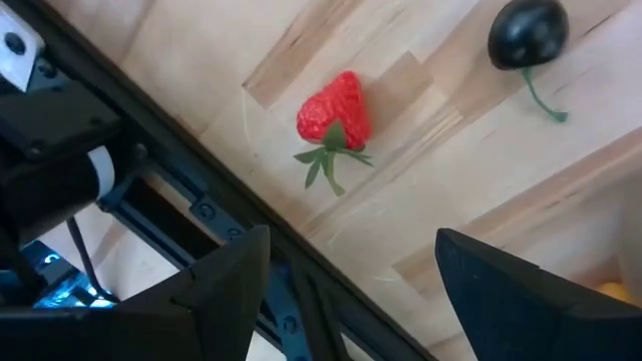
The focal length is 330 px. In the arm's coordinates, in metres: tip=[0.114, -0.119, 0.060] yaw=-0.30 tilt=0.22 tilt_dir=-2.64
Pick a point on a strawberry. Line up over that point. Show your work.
Strawberry: pixel (333, 123)
Where the gripper would land: (364, 156)
Gap right in the picture ~ -0.012 m
Gap up in the picture ~ 0.026 m
Picture right, in the arm's axes = (cos(yaw), sin(yaw)) = (cos(-0.30), sin(-0.30)) = (0.955, -0.296)
Picture up, in the arm's axes = (-sin(yaw), cos(yaw)) = (0.296, 0.955)
Move = gap right * picture right + gap up * picture up = -0.012 * (0.955, -0.296) + 0.026 * (0.296, 0.955) = (-0.004, 0.028) m
Target = tip + move = (0.114, -0.119) + (-0.004, 0.028) = (0.110, -0.091) m
Distance to move = sqrt((-0.004)**2 + 0.028**2) = 0.028 m
Already lined up (within 0.02 m)? 0.028 >= 0.02, so no
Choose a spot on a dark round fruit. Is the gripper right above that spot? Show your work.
Dark round fruit: pixel (529, 30)
Where the gripper would land: (364, 156)
Gap right in the picture ~ 0.055 m
Gap up in the picture ~ 0.062 m
Picture right, in the arm's axes = (cos(yaw), sin(yaw)) = (cos(-0.30), sin(-0.30)) = (0.955, -0.296)
Picture up, in the arm's axes = (-sin(yaw), cos(yaw)) = (0.296, 0.955)
Move = gap right * picture right + gap up * picture up = 0.055 * (0.955, -0.296) + 0.062 * (0.296, 0.955) = (0.071, 0.043) m
Target = tip + move = (0.114, -0.119) + (0.071, 0.043) = (0.185, -0.076) m
Distance to move = sqrt(0.071**2 + 0.043**2) = 0.083 m
Lined up (within 0.02 m)? 0.083 >= 0.02, so no
